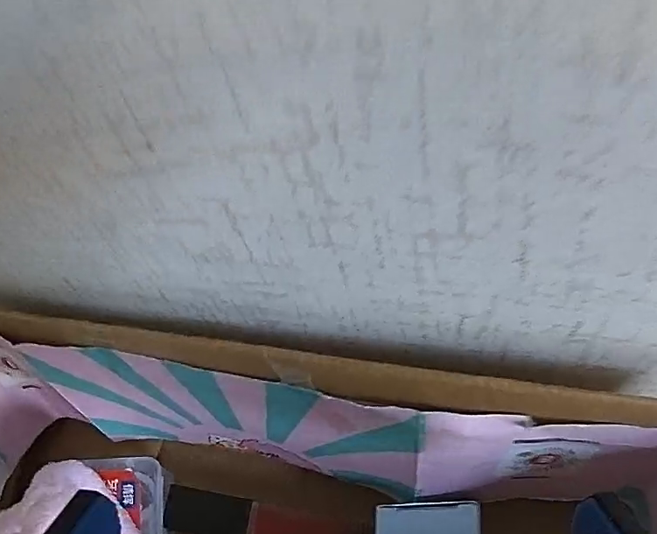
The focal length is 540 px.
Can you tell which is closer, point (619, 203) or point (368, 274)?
point (619, 203)

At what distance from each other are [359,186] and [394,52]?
0.028 metres

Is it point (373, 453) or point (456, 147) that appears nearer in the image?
point (456, 147)

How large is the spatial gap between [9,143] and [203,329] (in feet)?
0.252

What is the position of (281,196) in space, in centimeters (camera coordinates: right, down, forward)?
(-0.9, -1.3, 9.7)

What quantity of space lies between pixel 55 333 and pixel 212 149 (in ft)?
0.300

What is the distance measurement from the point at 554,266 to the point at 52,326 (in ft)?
0.438

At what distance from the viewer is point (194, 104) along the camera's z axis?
81 mm

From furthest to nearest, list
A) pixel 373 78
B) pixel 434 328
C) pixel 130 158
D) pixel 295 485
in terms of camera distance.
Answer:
pixel 295 485, pixel 434 328, pixel 130 158, pixel 373 78

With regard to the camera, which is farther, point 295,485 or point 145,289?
point 295,485

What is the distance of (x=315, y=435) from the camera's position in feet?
0.490

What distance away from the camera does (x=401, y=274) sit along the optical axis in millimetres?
109

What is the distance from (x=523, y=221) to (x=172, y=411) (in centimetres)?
12.7

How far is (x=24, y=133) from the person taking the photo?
0.093 m

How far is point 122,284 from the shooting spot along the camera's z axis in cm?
13.7

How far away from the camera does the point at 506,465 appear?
13.7 centimetres

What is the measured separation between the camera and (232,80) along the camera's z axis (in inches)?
3.00

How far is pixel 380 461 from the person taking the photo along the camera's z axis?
149 mm

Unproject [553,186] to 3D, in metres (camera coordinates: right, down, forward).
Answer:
(0.036, -0.014, 0.080)

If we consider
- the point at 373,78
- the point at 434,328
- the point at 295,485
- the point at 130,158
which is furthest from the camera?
the point at 295,485

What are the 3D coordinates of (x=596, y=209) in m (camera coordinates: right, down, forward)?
(0.044, -0.011, 0.081)

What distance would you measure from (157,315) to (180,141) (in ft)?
0.236

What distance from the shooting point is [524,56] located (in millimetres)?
63
